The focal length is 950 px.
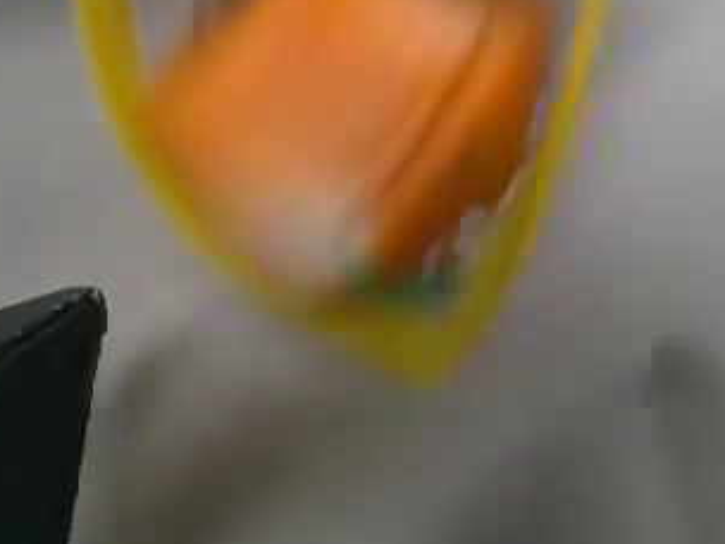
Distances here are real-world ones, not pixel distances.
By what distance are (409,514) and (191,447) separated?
27 millimetres

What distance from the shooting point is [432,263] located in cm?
12.1

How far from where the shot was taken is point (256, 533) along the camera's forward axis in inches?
4.26

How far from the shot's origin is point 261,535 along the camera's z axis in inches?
4.26

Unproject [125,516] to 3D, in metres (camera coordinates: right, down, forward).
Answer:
(-0.027, 0.028, 0.108)

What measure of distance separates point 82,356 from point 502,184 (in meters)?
0.055

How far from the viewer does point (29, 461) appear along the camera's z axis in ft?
0.259

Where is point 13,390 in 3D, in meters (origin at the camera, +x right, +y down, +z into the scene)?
(-0.029, 0.010, 0.076)

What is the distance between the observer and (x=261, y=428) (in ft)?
0.378

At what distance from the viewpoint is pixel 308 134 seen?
11.1cm

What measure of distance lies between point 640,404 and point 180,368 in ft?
0.187

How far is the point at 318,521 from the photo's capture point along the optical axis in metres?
0.109

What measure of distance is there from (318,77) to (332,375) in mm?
37

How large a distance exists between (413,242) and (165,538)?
0.045m

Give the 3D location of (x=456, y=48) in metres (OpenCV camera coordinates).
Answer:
(0.011, -0.026, 0.107)

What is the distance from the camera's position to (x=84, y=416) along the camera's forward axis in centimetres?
9.4

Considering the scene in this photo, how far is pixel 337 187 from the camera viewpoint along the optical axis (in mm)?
113
